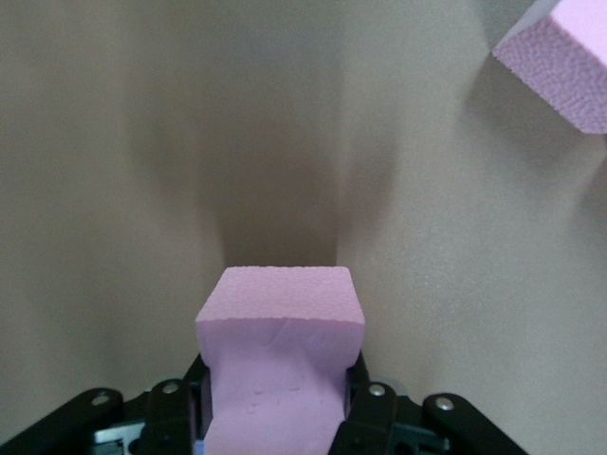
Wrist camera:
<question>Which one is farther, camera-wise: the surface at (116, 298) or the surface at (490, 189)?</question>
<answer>The surface at (116, 298).</answer>
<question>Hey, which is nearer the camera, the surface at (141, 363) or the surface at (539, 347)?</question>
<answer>The surface at (539, 347).</answer>
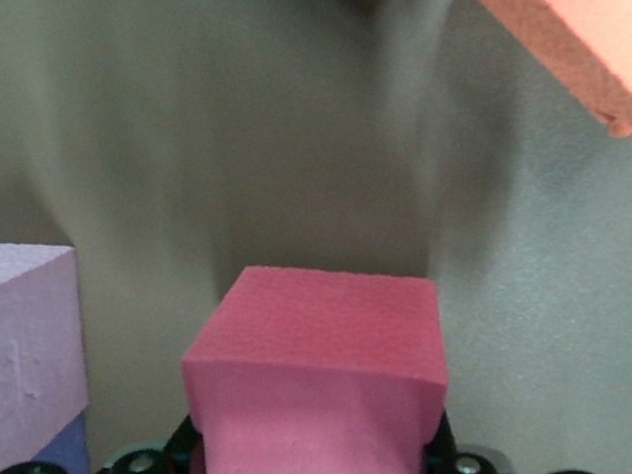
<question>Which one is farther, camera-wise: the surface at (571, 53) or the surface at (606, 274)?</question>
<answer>The surface at (606, 274).</answer>
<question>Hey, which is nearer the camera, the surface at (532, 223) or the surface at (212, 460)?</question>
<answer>The surface at (212, 460).</answer>
